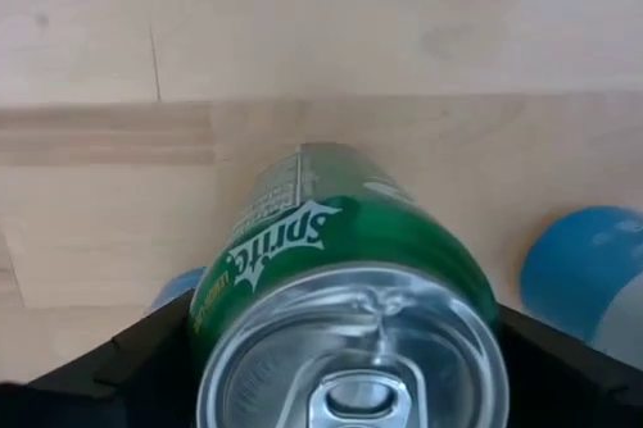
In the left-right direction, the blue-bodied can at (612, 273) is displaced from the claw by 3.9 inches right.
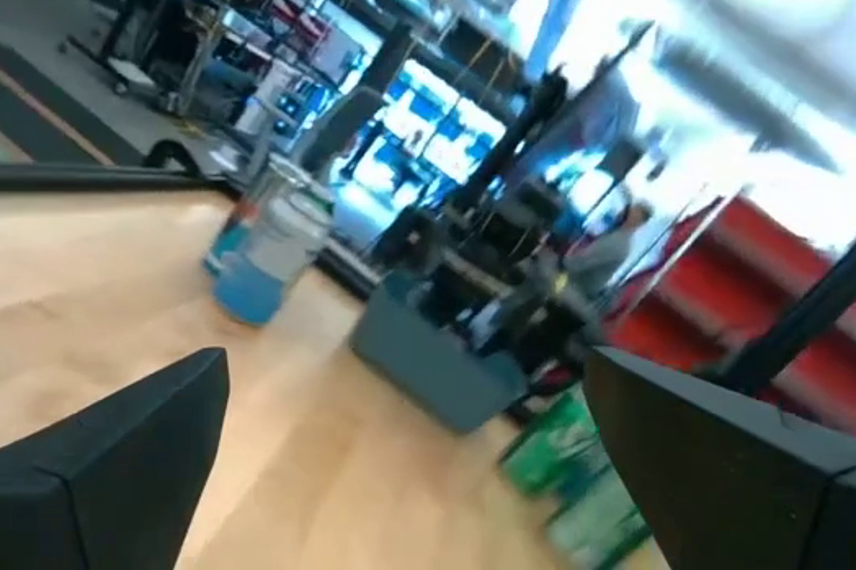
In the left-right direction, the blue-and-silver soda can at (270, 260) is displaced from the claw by 3.5 inches left.
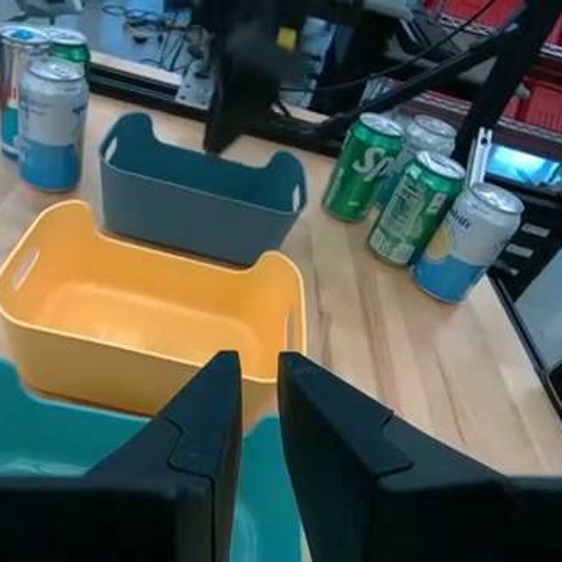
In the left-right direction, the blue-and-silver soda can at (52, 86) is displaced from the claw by 6.7 inches left.
